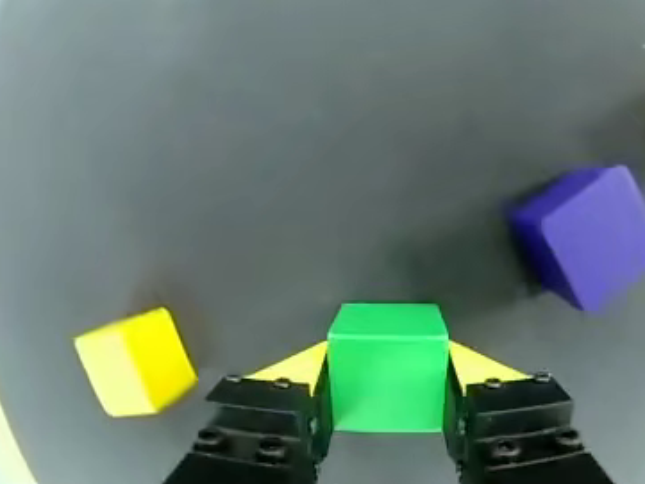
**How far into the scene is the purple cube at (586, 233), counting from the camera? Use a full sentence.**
The purple cube at (586, 233) has a depth from the camera of 0.075 m.

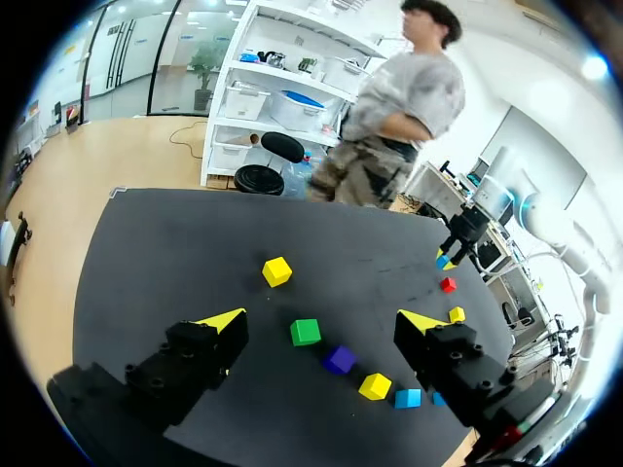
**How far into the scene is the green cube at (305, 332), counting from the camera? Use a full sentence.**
The green cube at (305, 332) has a depth from the camera of 0.243 m.

